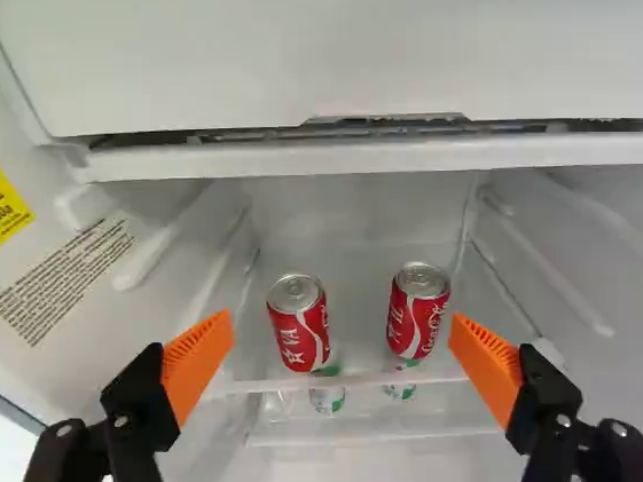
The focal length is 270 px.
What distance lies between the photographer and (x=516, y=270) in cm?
34.5

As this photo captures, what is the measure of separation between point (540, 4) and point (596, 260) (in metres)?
0.238

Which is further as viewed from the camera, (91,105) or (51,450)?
(91,105)

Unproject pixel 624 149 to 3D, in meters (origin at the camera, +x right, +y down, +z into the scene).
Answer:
(0.176, -0.054, 0.142)

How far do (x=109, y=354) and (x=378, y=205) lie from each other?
406 mm

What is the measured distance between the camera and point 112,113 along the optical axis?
13.5cm

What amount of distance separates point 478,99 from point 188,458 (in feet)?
1.184

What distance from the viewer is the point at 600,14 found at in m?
0.107

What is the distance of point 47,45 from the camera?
0.119 m

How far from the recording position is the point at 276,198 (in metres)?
0.474

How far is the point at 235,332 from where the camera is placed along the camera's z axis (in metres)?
0.360

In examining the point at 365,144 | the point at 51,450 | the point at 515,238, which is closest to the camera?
the point at 51,450

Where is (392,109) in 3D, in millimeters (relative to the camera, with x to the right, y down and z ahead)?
(35, -63, 133)

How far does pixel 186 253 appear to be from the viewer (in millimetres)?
274

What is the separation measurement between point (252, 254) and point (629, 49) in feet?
1.455

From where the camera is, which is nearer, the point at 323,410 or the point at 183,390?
the point at 183,390

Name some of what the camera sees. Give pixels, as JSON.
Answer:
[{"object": "shelf", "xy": [357, 380]}]

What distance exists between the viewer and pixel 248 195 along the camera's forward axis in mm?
458
